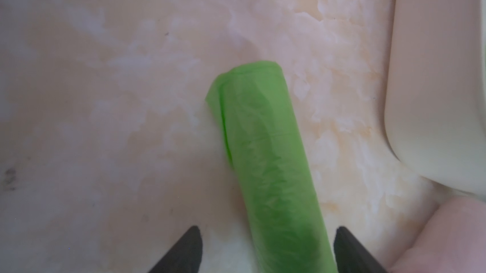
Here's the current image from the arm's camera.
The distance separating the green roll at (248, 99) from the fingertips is 0.065 m.
